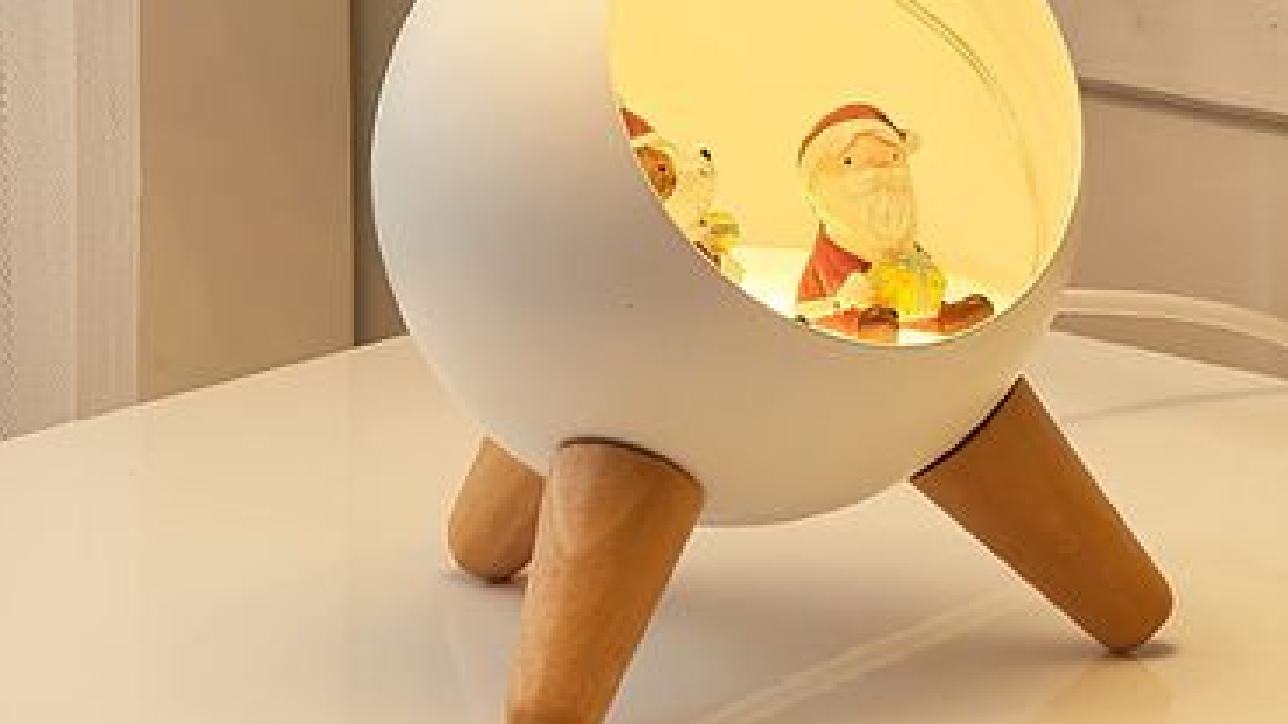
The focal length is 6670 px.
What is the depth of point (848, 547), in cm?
175.1
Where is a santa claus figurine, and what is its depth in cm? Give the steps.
Position in the image: (869, 236)
Opposite edges: (834, 106), (897, 337)
Size in the image = √((897 − 834)² + (337 − 106)²) = 239 px
Real size ≈ 6.0 cm
Depth = focal length × real size ÷ size in the image = 6670 × 6.0 ÷ 239 = 167.4 cm
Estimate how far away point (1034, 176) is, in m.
1.688
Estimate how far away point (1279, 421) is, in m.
1.872
